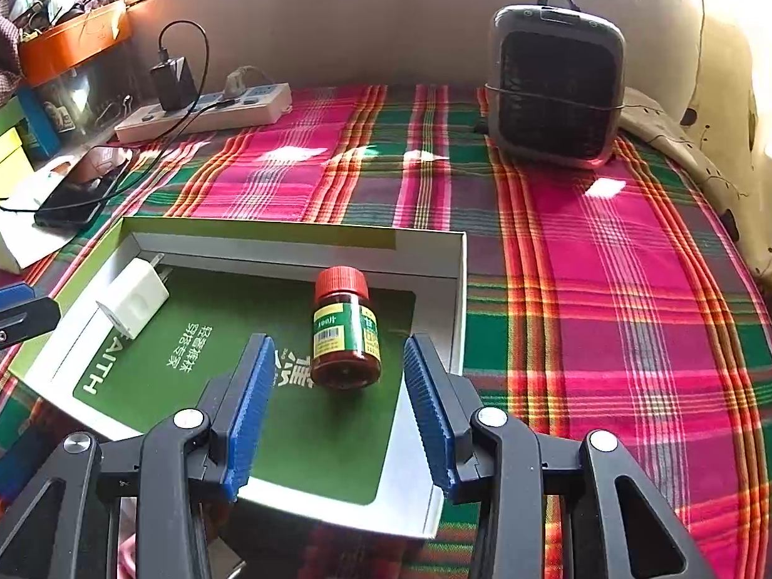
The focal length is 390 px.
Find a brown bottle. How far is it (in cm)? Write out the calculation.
Pixel: (346, 340)
Opposite edges: (313, 327), (376, 327)
Apparent span = 376 - 313 = 63 px
Physical span ≈ 2.8 cm
Distance = focal length * physical span / apparent span = 390 * 2.8 / 63 = 17.3 cm
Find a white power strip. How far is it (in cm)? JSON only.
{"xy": [260, 105], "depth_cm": 41.8}
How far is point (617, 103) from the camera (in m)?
0.228
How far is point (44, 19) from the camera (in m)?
0.423
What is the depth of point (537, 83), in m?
0.254
